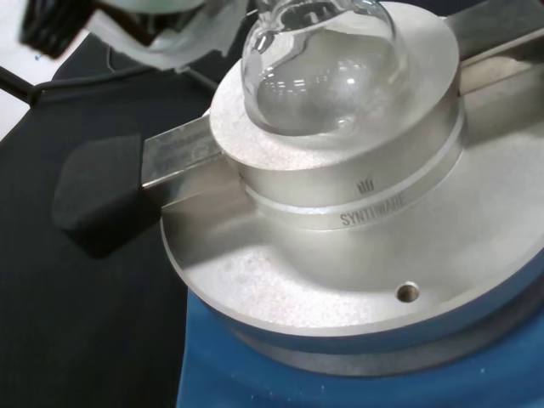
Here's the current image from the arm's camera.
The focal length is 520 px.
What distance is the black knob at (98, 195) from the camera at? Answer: 16.8 centimeters
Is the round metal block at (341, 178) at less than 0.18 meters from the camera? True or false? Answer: true
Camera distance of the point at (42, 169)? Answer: 42.1 centimeters
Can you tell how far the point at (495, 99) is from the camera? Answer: 16.6 centimeters
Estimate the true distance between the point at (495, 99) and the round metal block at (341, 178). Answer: 6.3 centimeters
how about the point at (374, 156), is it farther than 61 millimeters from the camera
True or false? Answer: true
